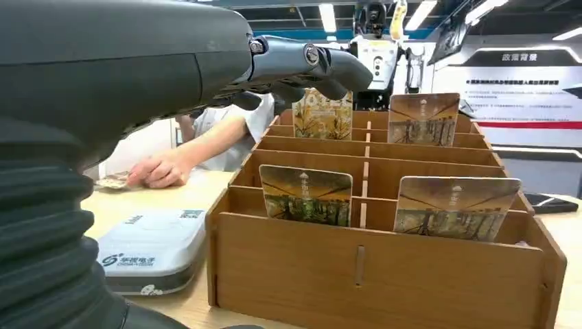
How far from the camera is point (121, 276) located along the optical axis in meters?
0.191

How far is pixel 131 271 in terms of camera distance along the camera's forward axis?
191 millimetres

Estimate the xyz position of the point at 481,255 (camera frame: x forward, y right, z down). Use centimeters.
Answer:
(15.0, 9.6, 4.6)

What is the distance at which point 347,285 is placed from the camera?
0.169 m

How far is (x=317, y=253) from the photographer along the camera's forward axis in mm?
169

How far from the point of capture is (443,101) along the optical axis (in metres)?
0.219

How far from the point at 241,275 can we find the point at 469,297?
0.130m

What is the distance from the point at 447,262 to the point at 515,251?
0.033 meters

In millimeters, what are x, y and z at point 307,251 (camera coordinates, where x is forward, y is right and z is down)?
(171, 7, 50)

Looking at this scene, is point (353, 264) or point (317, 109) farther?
point (317, 109)

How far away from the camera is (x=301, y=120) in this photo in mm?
251

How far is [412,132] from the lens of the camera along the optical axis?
23.4 cm

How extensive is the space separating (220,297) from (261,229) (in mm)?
58

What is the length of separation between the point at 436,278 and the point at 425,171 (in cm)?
8.0

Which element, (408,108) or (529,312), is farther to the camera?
(408,108)

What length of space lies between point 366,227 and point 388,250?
0.090 ft

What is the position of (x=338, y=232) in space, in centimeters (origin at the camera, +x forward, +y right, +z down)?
(16.4, 2.4, 3.7)

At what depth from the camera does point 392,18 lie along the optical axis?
5.751ft

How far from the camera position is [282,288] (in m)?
0.179

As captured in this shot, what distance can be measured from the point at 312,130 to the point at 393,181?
79 millimetres

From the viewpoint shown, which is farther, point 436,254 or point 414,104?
point 414,104
